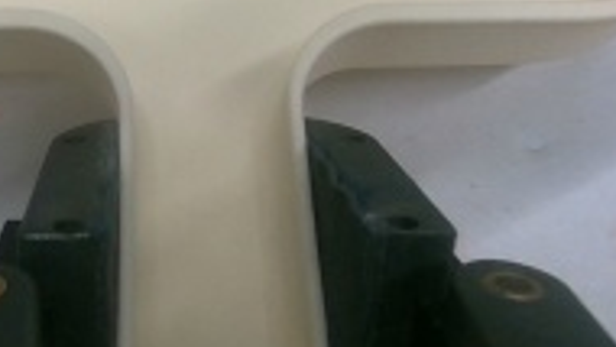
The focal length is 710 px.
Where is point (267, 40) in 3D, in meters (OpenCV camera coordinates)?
(-0.007, -0.021, 0.114)

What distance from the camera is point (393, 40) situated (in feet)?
0.344

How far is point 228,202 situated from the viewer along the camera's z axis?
0.103 metres

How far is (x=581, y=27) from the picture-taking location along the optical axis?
0.110m

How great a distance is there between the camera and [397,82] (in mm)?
139

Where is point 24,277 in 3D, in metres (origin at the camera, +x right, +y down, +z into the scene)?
(-0.029, 0.010, 0.067)

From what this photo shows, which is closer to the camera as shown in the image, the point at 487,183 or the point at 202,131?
the point at 202,131

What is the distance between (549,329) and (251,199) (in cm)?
4.7

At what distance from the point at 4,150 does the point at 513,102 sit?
9.8 centimetres

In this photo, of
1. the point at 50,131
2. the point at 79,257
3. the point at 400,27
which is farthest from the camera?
the point at 50,131

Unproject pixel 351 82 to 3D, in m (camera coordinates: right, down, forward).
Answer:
(0.007, -0.017, 0.136)

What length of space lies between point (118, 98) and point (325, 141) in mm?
29

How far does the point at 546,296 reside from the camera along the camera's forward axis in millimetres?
75

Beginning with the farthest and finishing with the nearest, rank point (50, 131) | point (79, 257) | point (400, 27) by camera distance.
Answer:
1. point (50, 131)
2. point (400, 27)
3. point (79, 257)

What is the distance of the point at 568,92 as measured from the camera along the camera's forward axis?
14.7 centimetres

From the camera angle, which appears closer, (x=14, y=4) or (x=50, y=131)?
(x=14, y=4)

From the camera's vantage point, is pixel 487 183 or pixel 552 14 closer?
pixel 552 14

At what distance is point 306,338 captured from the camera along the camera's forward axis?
0.319 feet

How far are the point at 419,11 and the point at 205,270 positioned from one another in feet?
0.149

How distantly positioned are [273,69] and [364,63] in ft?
0.045

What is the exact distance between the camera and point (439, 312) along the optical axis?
7.7 centimetres

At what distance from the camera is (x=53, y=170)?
3.34 inches
